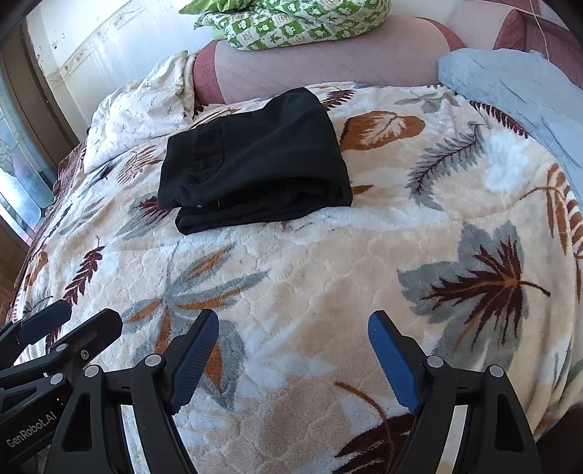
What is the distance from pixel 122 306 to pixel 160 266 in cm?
6.2

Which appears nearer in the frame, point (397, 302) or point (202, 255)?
point (397, 302)

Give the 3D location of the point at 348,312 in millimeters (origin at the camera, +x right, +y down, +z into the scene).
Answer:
(39, 50, 149)

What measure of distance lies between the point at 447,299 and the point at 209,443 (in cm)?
19.5

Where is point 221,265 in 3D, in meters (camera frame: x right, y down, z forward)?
(-0.061, 0.025, 0.199)

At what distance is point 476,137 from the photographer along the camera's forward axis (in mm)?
246

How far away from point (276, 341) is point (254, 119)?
0.771 feet

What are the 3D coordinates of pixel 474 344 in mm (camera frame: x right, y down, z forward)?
(125, 71, 111)

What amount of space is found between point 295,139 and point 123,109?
1.897ft

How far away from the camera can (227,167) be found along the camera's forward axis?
197 mm

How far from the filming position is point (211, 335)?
10.2cm

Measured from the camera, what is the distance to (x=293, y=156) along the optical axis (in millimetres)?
178

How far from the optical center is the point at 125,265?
0.225 m

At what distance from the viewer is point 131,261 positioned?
22.7cm

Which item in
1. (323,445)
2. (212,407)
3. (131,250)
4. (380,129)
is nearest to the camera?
(323,445)

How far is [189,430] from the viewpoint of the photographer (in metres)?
0.112

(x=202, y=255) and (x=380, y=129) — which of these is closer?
(x=202, y=255)

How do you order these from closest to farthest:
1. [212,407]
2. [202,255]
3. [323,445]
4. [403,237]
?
[323,445] → [212,407] → [403,237] → [202,255]

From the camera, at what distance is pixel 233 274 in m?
0.190

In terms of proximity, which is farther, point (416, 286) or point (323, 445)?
point (416, 286)

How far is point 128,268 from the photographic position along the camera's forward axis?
221mm

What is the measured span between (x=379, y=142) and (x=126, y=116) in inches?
24.04

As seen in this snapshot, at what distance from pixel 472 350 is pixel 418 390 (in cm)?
10.0
